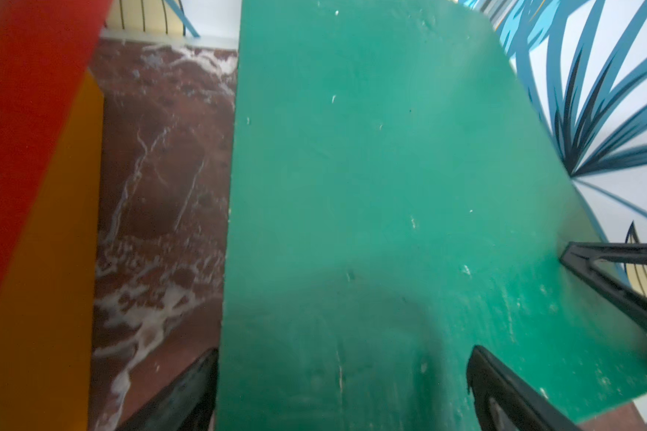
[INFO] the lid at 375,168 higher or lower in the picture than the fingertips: higher
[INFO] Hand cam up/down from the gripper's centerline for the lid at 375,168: up
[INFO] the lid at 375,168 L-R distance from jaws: right by 17 mm
